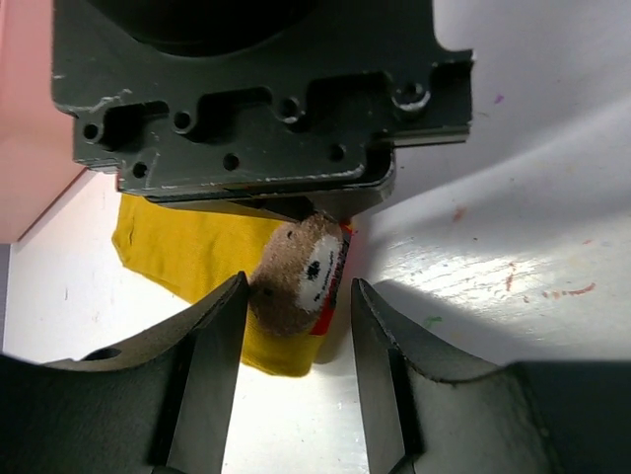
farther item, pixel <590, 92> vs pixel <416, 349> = Pixel <590, 92>.
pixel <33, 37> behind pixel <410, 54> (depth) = 26.1 cm.
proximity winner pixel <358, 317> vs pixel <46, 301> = Pixel <358, 317>.
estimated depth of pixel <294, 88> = 6.6 cm.
